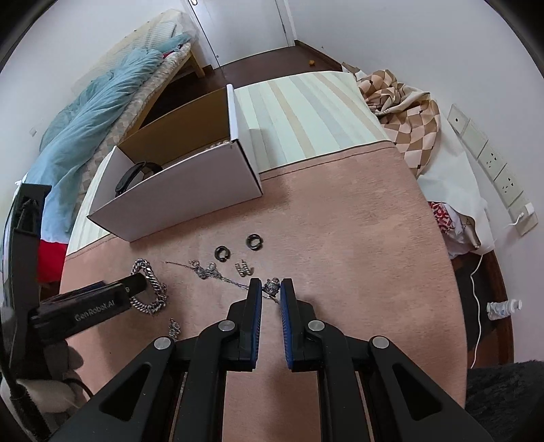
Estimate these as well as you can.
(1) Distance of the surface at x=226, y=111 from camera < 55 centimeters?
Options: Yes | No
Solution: Yes
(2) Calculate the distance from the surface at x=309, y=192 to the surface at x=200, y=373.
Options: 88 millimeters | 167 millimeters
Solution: 167 millimeters
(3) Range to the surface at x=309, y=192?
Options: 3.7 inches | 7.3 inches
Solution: 7.3 inches
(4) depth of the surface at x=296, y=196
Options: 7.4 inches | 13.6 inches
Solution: 7.4 inches
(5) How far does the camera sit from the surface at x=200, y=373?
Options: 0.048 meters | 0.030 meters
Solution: 0.048 meters
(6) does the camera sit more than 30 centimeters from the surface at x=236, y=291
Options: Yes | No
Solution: No
